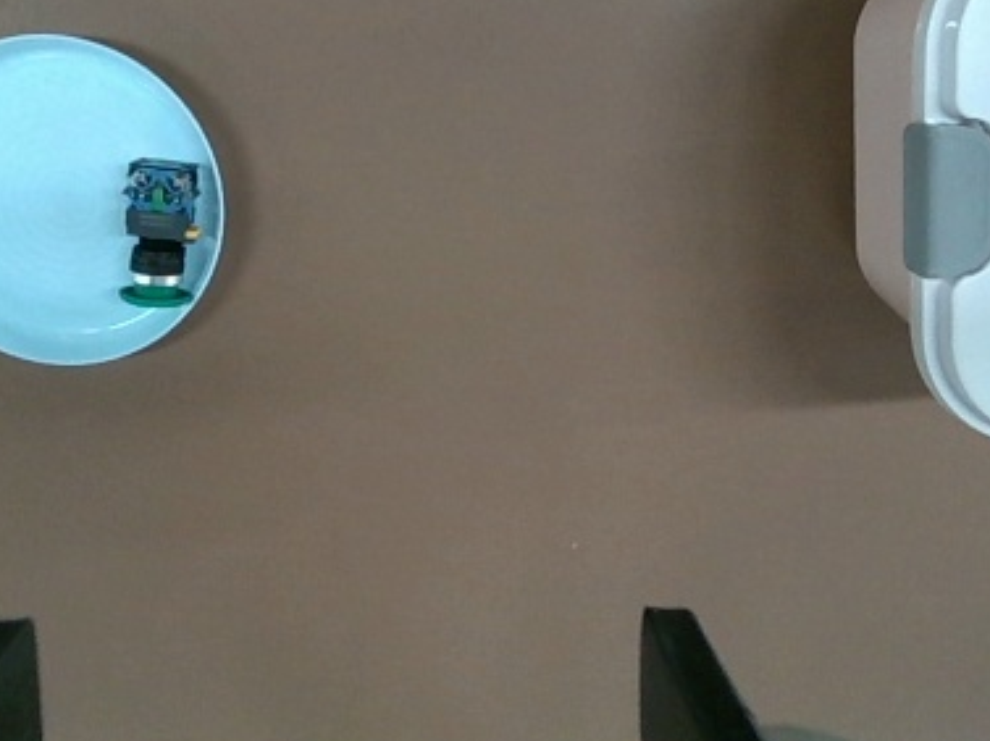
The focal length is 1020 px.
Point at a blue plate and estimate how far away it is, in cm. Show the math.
Location: (19, 140)
Edges: (55, 35), (55, 363)
Span in the image = 363 - 35 = 328 px
True span ≈ 18.4 cm
Depth = focal length · true span / span in the image = 1020 · 18.4 / 328 = 57.2 cm
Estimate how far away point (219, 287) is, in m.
0.584
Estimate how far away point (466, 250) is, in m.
0.577
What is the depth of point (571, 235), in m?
0.574
